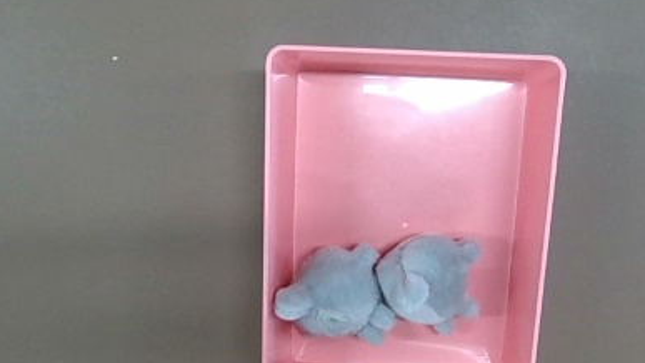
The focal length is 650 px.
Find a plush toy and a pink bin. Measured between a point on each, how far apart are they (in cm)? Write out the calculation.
Plush toy: pixel (335, 298), depth ~ 59.2 cm
Pink bin: pixel (395, 147), depth ~ 62.5 cm
Gap across the image ~ 15.5 cm
Depth gap = 62.5 - 59.2 = 3.3 cm
Total distance = sqrt(gap across the image**2 + depth gap**2) = sqrt(15.5**2 + 3.3**2) = 15.8 cm
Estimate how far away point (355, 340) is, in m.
0.668
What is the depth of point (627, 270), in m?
0.630
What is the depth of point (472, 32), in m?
0.595
